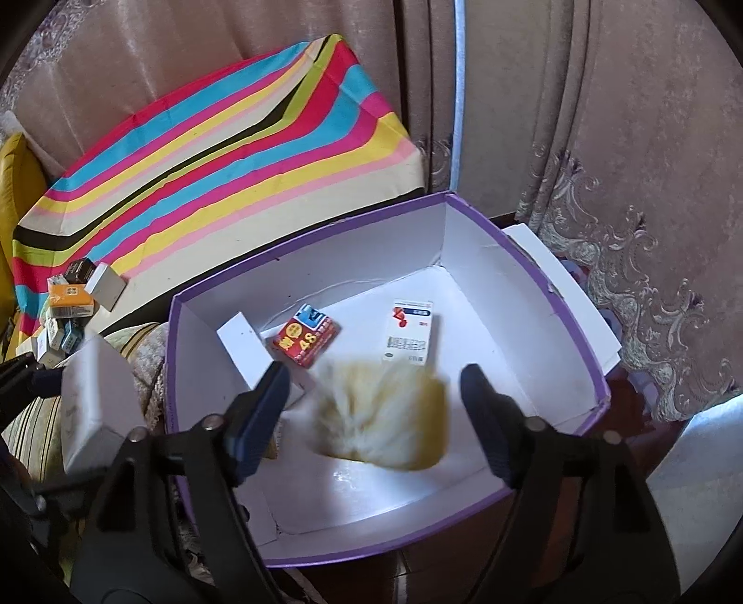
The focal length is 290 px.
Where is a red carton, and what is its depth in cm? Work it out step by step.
Position in the image: (307, 339)
Edges: (288, 358), (323, 313)
Size in pixels = √((323 - 288)² + (358 - 313)²) = 57 px
True size ≈ 6.0 cm
Depth = focal length · true size / size in pixels = 290 · 6.0 / 57 = 30.5 cm
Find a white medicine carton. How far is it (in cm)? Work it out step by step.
Position in the image: (409, 335)
Edges: (386, 329), (430, 334)
Size in pixels = √((430 - 386)² + (334 - 329)²) = 44 px
True size ≈ 4.2 cm
Depth = focal length · true size / size in pixels = 290 · 4.2 / 44 = 27.7 cm
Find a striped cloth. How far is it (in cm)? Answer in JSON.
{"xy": [209, 154], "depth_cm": 43.3}
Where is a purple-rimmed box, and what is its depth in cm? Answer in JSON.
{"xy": [511, 310], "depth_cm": 25.0}
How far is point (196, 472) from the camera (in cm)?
4.9
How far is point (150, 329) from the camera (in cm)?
21.6
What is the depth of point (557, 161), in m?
0.67
